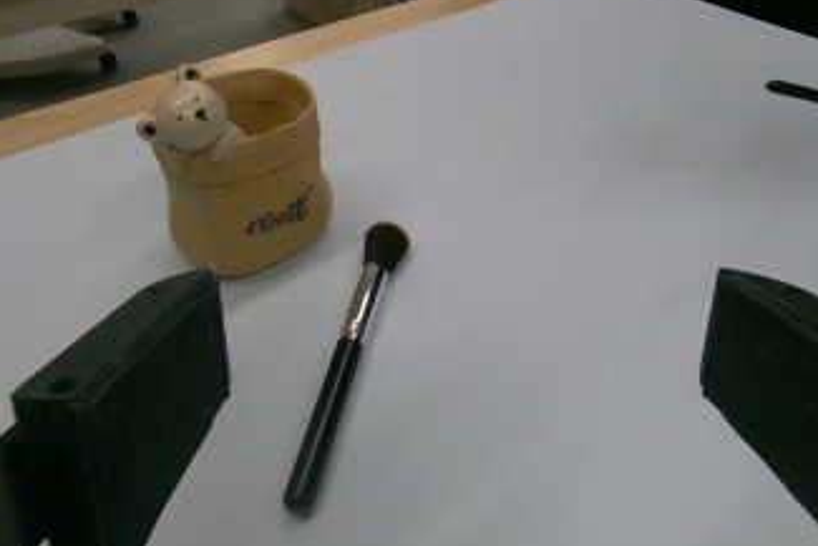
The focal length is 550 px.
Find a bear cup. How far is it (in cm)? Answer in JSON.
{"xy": [245, 192], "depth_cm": 24.8}
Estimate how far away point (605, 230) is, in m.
0.31
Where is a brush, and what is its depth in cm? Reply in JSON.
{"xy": [346, 363], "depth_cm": 23.4}
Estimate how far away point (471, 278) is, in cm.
28.4
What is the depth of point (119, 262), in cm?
28.9
